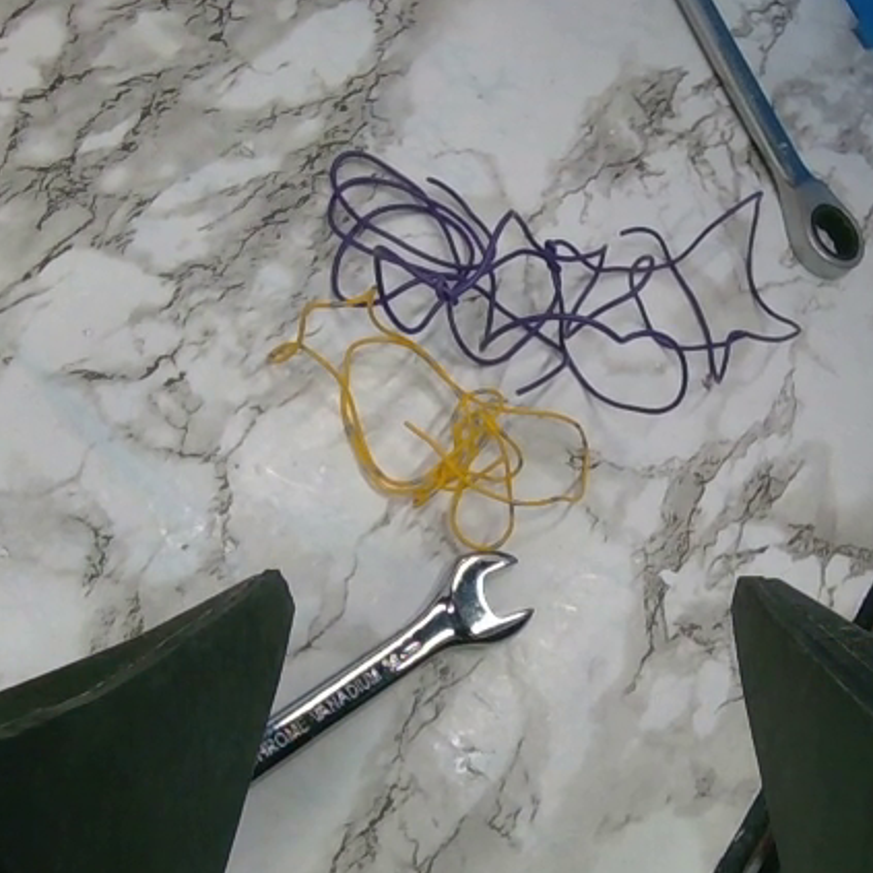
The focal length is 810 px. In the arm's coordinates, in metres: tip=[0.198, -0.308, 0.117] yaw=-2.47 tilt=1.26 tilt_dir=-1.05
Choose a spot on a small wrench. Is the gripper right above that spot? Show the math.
Small wrench: at (459, 618)
Going straight down, the gripper lands at: (388, 669)
Offset right in the picture ≈ 0.020 m
Offset up in the picture ≈ 0.016 m
Picture right, in the arm's axes = (cos(yaw), sin(yaw)) = (cos(-2.47), sin(-2.47)) = (-0.783, -0.622)
Picture up, in the arm's axes = (-sin(yaw), cos(yaw)) = (0.622, -0.783)
Move = offset right * picture right + offset up * picture up = 0.020 * (-0.783, -0.622) + 0.016 * (0.622, -0.783) = (-0.006, -0.025) m
Goal = tip + move = (0.198, -0.308) + (-0.006, -0.025) = (0.192, -0.333) m
Length of the move = sqrt((-0.006)^2 + (-0.025)^2) = 0.026 m
Lined up (within 0.02 m)? 0.026 >= 0.02, so no
